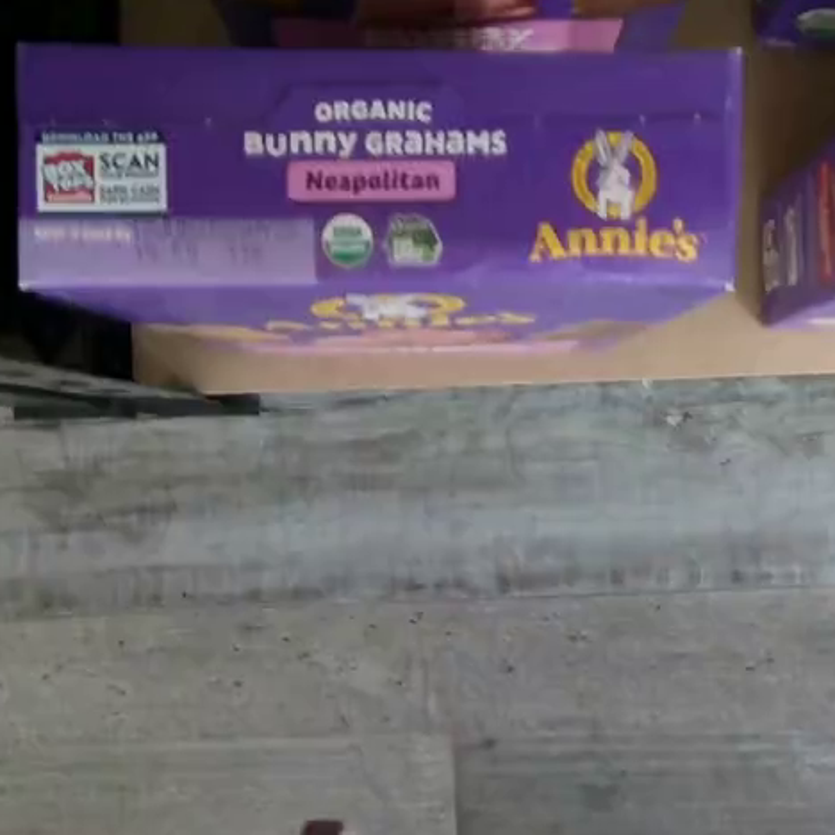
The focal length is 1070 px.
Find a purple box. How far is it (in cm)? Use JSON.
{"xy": [284, 200], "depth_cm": 20.3}
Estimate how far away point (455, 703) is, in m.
0.47
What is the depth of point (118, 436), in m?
0.48
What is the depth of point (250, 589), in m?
0.48
